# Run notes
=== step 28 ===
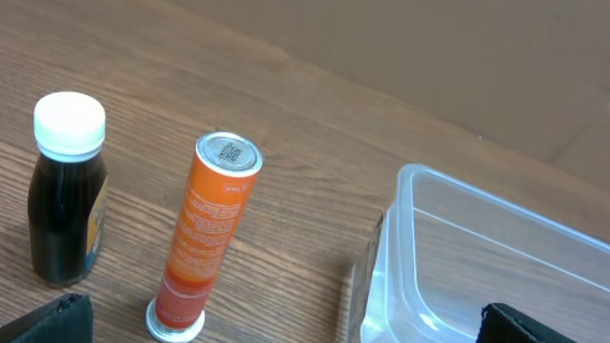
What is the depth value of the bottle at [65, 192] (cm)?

About 18.5 cm.

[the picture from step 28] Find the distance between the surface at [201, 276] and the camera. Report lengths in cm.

About 19.4 cm.

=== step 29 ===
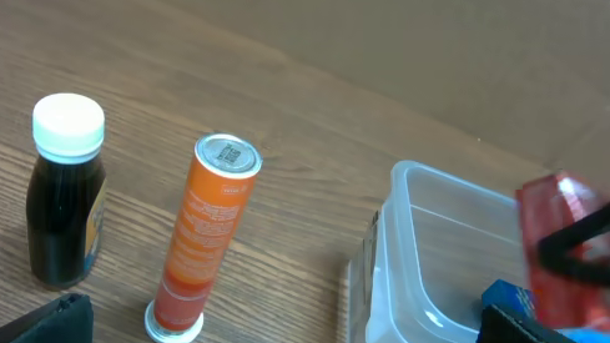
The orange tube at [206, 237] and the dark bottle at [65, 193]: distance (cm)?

About 7.3 cm.

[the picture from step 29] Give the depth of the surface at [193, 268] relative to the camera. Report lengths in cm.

About 18.7 cm.

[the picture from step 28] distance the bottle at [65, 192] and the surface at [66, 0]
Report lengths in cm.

About 41.6 cm.

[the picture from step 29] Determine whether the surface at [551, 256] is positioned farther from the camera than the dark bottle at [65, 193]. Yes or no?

Yes.

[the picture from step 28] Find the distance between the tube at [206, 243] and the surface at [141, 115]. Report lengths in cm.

About 24.2 cm.

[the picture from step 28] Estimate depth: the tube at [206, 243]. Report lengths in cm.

About 17.7 cm.

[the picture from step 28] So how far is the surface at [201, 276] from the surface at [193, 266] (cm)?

About 0.9 cm.

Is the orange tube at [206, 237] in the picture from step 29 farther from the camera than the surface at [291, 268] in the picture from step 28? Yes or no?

No.

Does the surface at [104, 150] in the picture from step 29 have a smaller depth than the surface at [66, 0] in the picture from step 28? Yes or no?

Yes.

